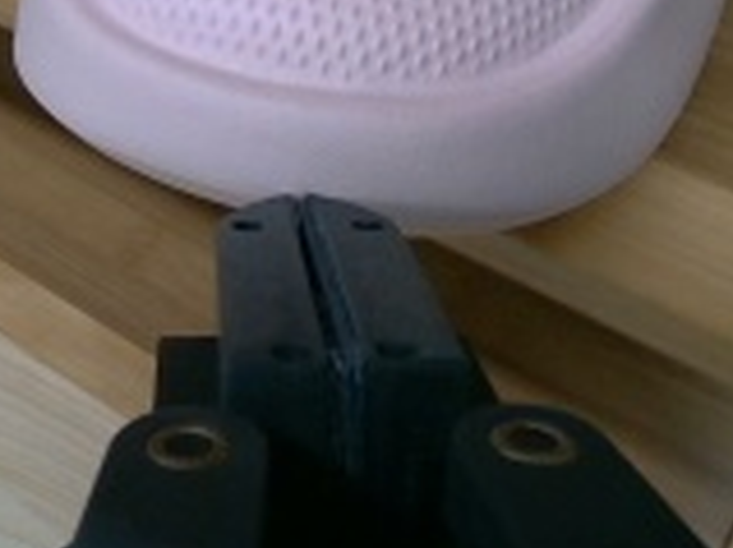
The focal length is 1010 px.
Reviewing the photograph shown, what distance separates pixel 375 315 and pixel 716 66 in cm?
8.9

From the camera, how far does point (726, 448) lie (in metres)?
0.317

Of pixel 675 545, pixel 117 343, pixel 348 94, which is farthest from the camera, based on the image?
pixel 117 343

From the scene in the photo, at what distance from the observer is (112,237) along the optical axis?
350 millimetres

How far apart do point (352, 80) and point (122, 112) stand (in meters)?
0.032

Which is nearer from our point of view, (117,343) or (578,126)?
(578,126)

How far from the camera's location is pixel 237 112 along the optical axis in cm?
11.8

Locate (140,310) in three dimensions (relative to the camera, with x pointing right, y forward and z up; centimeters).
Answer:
(-7.7, 33.5, -1.2)

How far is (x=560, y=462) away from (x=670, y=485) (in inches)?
9.97

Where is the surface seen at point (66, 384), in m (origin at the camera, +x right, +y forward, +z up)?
(-0.099, 0.324, -0.037)

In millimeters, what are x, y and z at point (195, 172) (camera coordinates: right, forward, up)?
(-23, 130, 13)

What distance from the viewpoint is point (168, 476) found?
2.63 inches

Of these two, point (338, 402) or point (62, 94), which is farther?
point (62, 94)

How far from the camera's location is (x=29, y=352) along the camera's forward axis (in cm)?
32.7

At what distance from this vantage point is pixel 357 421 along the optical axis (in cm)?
7.9

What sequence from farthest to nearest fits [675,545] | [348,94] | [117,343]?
[117,343] → [348,94] → [675,545]

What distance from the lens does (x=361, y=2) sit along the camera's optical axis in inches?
4.99

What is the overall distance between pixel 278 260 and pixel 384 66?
0.136ft

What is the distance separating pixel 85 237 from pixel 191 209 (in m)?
0.039

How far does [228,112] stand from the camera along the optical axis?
12.0 centimetres

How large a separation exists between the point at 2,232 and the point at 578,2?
0.891 ft

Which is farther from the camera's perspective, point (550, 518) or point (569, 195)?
point (569, 195)

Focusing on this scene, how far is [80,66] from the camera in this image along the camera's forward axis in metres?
0.131
